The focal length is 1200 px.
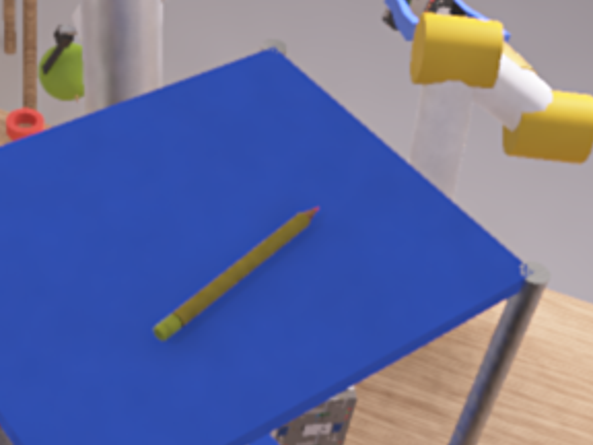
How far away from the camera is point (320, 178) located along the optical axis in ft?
2.11

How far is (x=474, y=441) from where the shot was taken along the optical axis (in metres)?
0.71

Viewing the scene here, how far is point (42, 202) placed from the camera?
0.60 m

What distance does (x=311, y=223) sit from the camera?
0.62 metres

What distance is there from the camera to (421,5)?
5.031ft

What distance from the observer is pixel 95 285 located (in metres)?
0.56

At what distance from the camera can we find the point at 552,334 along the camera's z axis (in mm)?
1483

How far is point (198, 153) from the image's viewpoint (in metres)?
0.64
